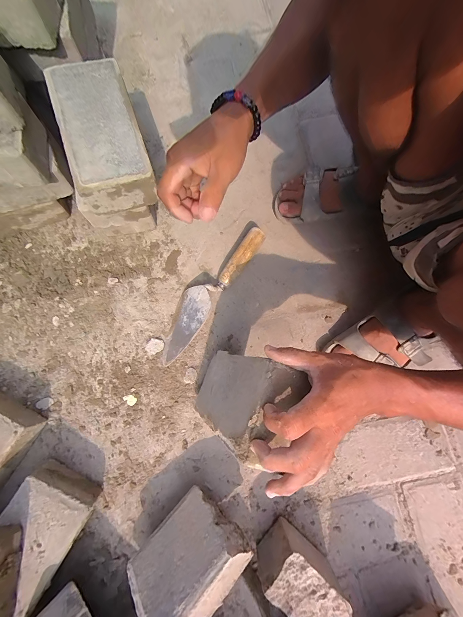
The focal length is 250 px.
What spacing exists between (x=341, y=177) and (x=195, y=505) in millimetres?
588

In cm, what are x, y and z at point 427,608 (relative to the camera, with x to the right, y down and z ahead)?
(28.2, 43.2, 35.9)

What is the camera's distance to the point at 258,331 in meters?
0.48

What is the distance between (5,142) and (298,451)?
495 millimetres

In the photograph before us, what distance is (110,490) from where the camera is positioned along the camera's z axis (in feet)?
1.36

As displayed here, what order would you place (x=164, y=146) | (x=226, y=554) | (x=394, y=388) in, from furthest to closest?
(x=164, y=146), (x=226, y=554), (x=394, y=388)

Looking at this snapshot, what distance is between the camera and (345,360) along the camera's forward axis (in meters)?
0.25

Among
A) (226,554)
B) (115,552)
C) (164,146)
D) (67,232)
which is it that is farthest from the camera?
(164,146)

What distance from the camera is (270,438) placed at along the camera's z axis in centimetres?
24.7

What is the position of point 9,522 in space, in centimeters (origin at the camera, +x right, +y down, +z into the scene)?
(-30.5, 29.4, 34.3)

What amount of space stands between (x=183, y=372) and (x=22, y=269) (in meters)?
0.36

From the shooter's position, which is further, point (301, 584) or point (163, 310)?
point (163, 310)

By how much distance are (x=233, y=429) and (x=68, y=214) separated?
0.50m

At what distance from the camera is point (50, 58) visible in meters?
0.38

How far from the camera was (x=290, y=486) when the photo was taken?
232mm

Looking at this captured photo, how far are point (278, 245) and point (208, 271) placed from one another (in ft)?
0.50

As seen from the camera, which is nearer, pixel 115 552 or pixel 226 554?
pixel 226 554

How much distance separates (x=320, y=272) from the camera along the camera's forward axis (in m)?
0.51

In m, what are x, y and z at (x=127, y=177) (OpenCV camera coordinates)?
(-0.139, -0.175, 0.334)

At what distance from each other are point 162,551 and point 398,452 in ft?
1.32

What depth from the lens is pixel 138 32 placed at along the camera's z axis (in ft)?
1.91

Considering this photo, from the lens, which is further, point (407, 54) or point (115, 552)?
point (115, 552)

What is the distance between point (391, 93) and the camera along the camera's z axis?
20.7 cm
